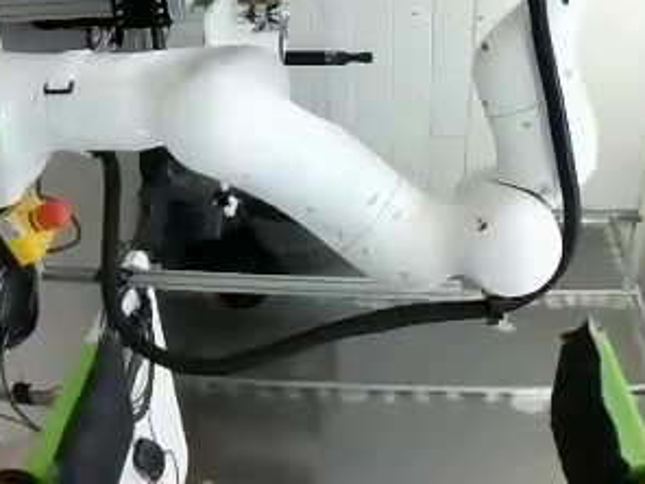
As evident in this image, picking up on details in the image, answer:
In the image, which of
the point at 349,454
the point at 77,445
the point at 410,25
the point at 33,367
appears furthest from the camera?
the point at 410,25

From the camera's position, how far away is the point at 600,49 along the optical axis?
375.1 centimetres

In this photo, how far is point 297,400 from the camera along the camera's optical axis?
133.61 inches

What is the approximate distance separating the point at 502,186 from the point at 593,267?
11.469ft

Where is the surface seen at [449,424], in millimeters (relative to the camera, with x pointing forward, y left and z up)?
(3249, -535, -771)

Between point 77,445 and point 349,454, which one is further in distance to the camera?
point 349,454

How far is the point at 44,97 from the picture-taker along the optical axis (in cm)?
79.1

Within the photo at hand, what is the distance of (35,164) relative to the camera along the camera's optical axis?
2.819 feet

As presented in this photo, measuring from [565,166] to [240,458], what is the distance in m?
2.723

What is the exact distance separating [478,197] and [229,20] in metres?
1.461

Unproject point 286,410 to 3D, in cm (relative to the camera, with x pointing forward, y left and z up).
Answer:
(337.0, 15.1, -73.3)

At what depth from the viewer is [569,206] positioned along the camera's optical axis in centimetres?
76.9

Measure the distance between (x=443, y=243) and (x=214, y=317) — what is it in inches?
120.76

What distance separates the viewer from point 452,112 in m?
4.043

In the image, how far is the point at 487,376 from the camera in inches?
132.78

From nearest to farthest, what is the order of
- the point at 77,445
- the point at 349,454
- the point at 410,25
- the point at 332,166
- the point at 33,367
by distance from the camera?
the point at 77,445
the point at 332,166
the point at 33,367
the point at 349,454
the point at 410,25

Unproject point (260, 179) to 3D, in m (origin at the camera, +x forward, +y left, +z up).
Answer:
(0.776, 0.061, 0.061)

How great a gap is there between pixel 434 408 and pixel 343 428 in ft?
1.298

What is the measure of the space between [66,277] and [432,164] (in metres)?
3.257

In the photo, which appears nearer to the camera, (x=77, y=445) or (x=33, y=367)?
(x=77, y=445)

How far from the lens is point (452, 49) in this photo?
12.593 ft

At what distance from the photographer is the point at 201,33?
1.969 metres
